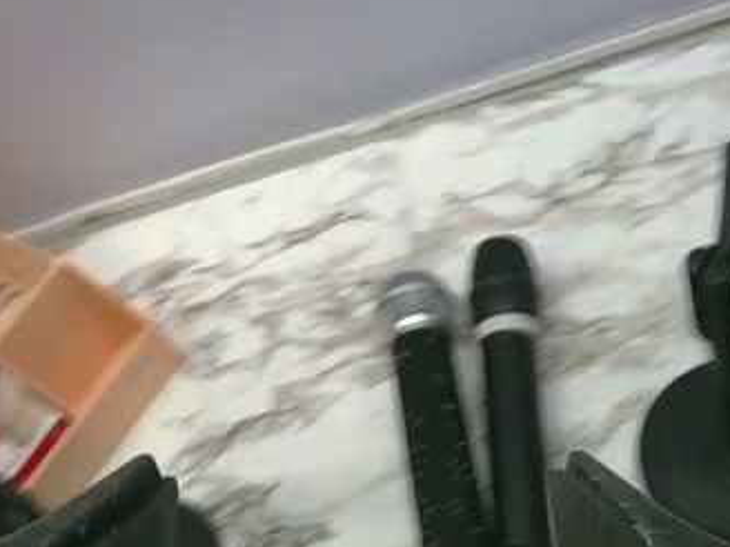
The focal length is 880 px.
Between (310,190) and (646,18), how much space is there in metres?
0.288

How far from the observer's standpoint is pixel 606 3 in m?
0.668

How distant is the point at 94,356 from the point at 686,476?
429 millimetres

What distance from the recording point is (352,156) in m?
0.710

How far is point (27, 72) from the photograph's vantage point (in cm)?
69.9

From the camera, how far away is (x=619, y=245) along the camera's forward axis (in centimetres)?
55.7

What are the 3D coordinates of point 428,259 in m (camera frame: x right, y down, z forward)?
(0.045, -0.009, 0.611)

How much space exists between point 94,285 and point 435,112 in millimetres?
293

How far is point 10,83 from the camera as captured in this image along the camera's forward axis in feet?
2.317

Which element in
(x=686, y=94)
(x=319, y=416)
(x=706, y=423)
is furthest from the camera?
(x=686, y=94)

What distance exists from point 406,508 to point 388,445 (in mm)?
44

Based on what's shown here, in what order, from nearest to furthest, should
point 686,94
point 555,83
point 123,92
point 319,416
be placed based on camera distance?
point 319,416, point 686,94, point 555,83, point 123,92

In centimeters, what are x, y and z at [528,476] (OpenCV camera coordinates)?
(8.7, 10.8, 45.2)

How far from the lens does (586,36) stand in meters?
0.687

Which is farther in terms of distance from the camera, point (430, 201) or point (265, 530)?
point (430, 201)

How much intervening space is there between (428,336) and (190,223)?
29.4cm

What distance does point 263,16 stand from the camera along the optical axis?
669 mm

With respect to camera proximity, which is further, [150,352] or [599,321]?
[150,352]

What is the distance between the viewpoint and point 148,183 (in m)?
0.791

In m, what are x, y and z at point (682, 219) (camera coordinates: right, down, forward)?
(0.202, -0.034, 0.553)

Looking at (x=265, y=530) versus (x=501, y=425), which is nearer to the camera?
(x=501, y=425)

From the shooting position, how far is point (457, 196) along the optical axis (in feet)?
2.094

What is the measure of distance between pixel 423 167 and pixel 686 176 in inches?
7.61
